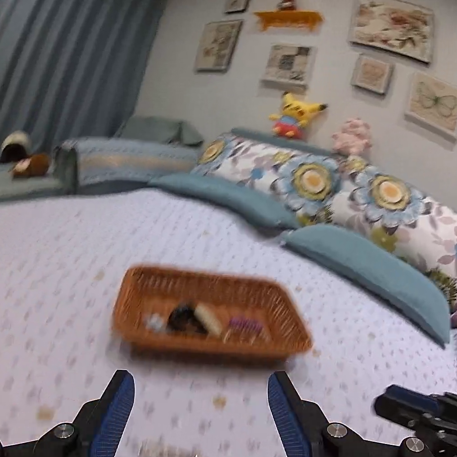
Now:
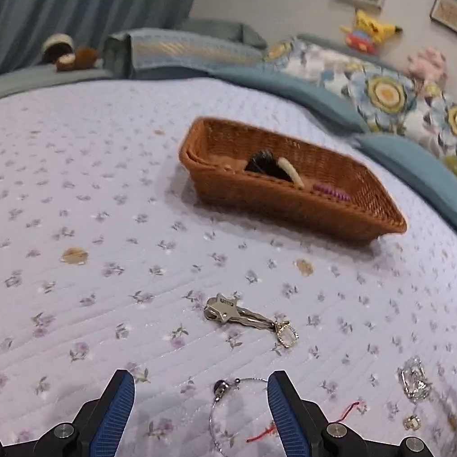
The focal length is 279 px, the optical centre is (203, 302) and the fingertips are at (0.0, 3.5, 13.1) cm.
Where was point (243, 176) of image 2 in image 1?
[164, 336]
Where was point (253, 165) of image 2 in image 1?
[173, 319]
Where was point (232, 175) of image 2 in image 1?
[154, 338]
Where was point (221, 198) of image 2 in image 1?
[151, 348]
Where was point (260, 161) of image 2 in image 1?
[180, 314]
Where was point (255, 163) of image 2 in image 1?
[175, 318]
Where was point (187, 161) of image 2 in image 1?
[118, 324]
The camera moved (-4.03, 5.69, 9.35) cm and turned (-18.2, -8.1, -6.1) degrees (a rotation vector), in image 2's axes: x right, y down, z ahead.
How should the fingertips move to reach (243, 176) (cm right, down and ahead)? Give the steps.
Match in image 1: (164, 336)
Lens distortion: too large to triangulate
Estimated depth ~ 24.9 cm
Right of the camera ~ 4.0 cm
Down from the camera ~ -12.3 cm
From the fingertips = (right, down, depth) - fingertips = (4.0, -12.3, 24.9) - (0.0, 3.5, 13.1) = (4.0, -15.8, 11.8) cm
Between the fingers? no
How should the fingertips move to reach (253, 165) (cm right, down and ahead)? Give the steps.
Match in image 1: (173, 319)
Lens distortion: too large to triangulate
Estimated depth ~ 28.9 cm
Right of the camera ~ 5.8 cm
Down from the camera ~ -15.8 cm
From the fingertips = (right, down, depth) - fingertips = (5.8, -15.8, 28.9) - (0.0, 3.5, 13.1) = (5.8, -19.3, 15.8) cm
Between the fingers? no
